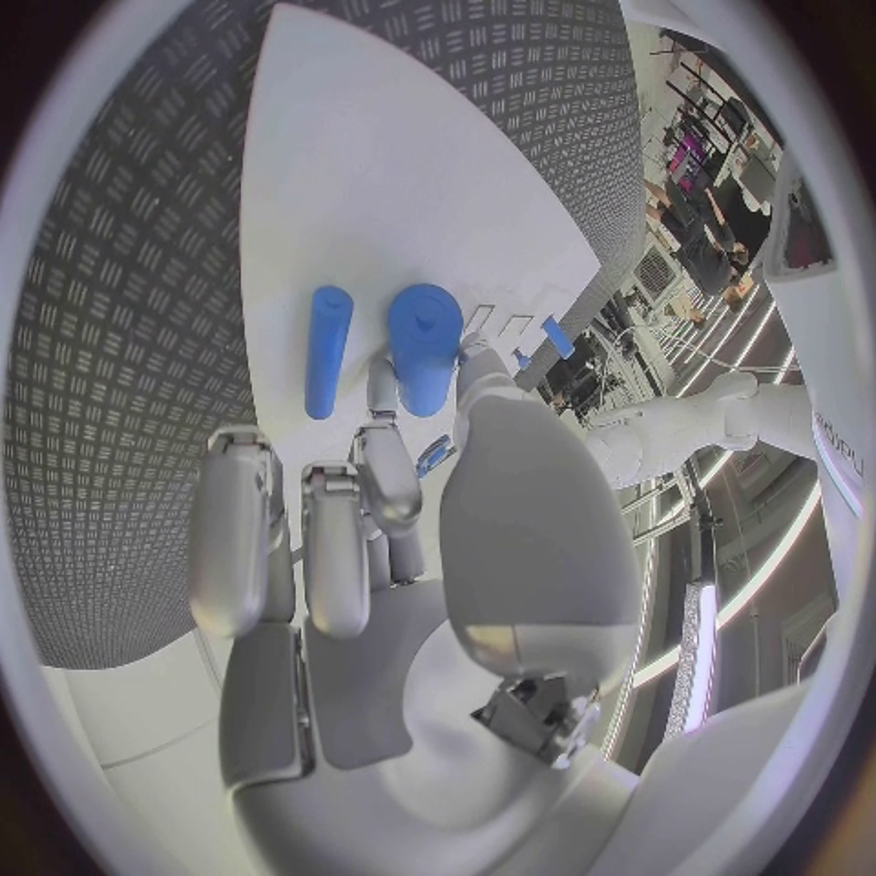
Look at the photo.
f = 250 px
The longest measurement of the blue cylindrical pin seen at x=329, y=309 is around 4.7 cm.
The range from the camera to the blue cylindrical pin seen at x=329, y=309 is 7.1 cm.
